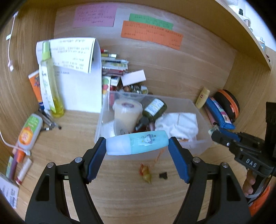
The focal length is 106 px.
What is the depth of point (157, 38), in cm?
28.8
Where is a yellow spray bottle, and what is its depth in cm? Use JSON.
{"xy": [49, 81], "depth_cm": 18.3}
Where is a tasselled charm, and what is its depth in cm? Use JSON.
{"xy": [146, 173], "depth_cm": 18.0}
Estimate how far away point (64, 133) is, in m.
0.220
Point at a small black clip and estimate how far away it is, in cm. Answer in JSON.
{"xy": [163, 175], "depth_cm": 18.7}
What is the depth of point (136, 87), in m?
0.325
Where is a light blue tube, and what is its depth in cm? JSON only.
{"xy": [137, 143], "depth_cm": 11.0}
